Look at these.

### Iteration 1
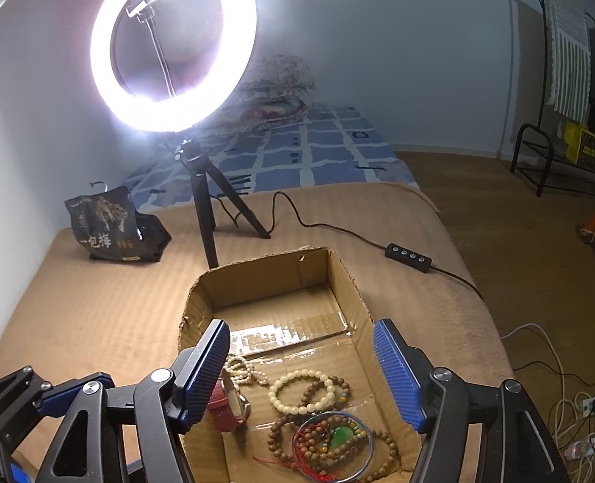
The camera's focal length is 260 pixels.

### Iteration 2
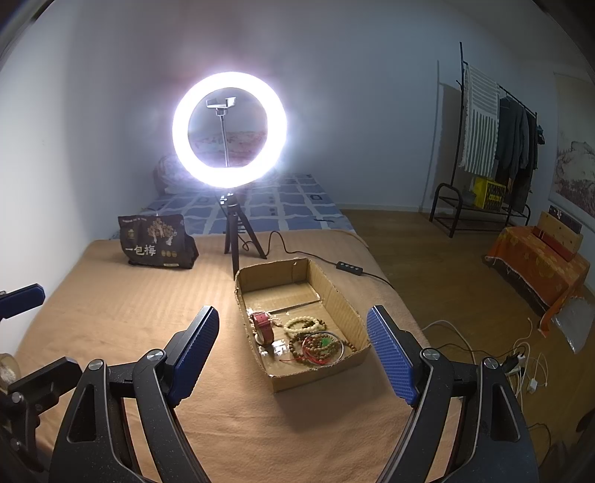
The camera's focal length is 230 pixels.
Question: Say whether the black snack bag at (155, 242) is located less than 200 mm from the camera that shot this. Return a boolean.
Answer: False

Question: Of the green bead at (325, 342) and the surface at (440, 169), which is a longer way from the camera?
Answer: The surface at (440, 169)

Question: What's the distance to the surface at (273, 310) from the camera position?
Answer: Around 439 mm

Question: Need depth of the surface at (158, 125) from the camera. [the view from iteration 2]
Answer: Around 1078 mm

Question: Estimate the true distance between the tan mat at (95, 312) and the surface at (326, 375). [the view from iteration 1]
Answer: Around 386 mm

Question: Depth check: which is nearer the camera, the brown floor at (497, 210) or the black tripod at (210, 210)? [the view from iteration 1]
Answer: The black tripod

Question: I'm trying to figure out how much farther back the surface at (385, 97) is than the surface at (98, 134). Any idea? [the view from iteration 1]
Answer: Around 621 mm

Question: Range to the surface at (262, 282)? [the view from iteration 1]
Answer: Around 309 mm

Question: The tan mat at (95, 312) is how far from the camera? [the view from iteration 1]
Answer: Around 332 mm

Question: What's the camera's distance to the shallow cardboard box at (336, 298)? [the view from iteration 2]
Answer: Around 412 mm

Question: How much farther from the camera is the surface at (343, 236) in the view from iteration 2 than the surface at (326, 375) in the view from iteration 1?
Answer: 520 mm

